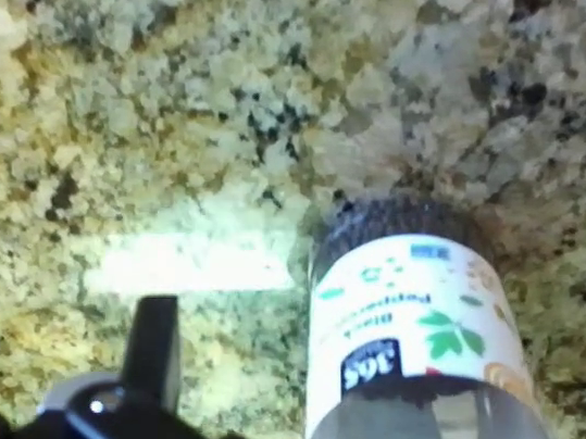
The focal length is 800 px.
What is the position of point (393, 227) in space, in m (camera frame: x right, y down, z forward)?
(0.033, 0.003, 0.267)

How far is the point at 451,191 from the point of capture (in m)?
0.285

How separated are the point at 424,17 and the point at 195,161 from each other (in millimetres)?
91

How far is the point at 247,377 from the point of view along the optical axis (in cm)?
33.4

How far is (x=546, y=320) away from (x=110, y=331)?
0.569 ft

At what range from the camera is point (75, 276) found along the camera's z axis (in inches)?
12.19

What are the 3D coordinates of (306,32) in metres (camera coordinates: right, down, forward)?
(0.004, -0.059, 0.257)

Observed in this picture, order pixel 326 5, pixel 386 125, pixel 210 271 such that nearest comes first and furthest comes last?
1. pixel 326 5
2. pixel 386 125
3. pixel 210 271

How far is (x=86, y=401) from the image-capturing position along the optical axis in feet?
0.365

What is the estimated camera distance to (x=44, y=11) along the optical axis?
0.255m

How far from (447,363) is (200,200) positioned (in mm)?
118

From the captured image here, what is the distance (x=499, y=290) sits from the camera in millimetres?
256

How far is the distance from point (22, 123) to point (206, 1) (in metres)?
0.079

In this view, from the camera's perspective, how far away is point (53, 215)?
29.5 cm

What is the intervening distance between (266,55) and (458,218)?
0.087m

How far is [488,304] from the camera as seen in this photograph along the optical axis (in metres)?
0.239

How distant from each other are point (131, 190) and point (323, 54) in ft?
0.280

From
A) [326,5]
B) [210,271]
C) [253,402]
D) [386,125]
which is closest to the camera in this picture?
[326,5]

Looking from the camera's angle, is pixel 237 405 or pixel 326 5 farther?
pixel 237 405

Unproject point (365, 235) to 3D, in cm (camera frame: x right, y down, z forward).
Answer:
(2.4, 0.5, 26.9)

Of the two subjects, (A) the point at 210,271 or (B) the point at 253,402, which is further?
(B) the point at 253,402

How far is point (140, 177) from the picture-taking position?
0.285m

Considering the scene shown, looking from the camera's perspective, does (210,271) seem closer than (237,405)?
Yes
